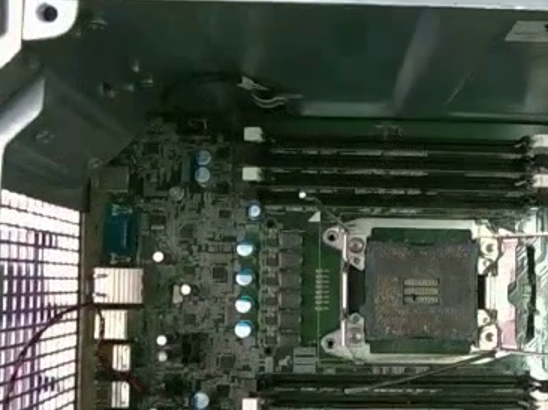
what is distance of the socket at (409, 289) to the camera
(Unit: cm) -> 30.4
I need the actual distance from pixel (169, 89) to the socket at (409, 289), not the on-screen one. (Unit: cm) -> 15.4
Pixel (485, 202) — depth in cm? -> 30.5
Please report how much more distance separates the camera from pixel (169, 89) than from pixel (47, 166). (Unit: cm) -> 4.8
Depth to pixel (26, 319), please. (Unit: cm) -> 22.8
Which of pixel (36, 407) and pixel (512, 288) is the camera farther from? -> pixel (512, 288)
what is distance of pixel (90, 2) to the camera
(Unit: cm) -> 18.0
